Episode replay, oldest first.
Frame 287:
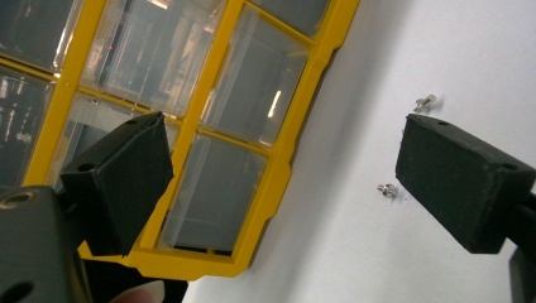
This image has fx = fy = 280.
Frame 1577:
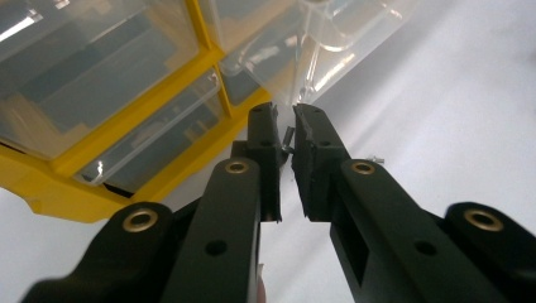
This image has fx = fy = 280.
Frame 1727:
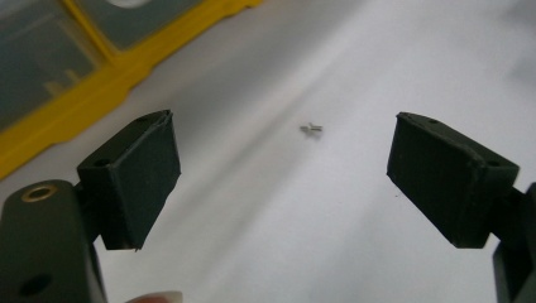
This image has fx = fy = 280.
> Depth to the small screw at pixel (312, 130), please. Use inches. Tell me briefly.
8.3 in or so.
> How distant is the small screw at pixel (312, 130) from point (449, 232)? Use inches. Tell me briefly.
Estimated: 5.6 in.
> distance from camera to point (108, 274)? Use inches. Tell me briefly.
Roughly 6.6 in.
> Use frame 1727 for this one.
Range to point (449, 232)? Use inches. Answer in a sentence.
It's about 3.0 in away.
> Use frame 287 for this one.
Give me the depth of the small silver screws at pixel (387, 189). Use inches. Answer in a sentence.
The depth is 7.2 in.
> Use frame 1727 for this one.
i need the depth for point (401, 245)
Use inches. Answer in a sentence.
The depth is 7.3 in.
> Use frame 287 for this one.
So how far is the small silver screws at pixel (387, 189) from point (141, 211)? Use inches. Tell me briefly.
Roughly 6.1 in in a straight line.
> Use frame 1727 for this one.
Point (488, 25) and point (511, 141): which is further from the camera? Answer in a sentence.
It would be point (488, 25).
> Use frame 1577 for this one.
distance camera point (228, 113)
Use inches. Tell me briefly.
10.4 in.
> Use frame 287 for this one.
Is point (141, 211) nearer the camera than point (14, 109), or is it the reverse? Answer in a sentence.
The nearer one is point (141, 211).
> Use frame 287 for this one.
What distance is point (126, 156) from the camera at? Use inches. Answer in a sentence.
Point (126, 156) sits about 3.0 in away.
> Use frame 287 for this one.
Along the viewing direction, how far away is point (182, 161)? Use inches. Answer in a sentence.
It's 9.7 in away.
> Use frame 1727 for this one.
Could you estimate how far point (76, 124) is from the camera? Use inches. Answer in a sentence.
It's roughly 7.5 in from the lens.
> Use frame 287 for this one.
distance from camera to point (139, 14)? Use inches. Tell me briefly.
8.3 in.
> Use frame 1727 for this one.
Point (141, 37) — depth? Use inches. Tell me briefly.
Depth: 7.9 in.
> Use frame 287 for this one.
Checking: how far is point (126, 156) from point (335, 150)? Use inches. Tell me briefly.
Close to 7.7 in.
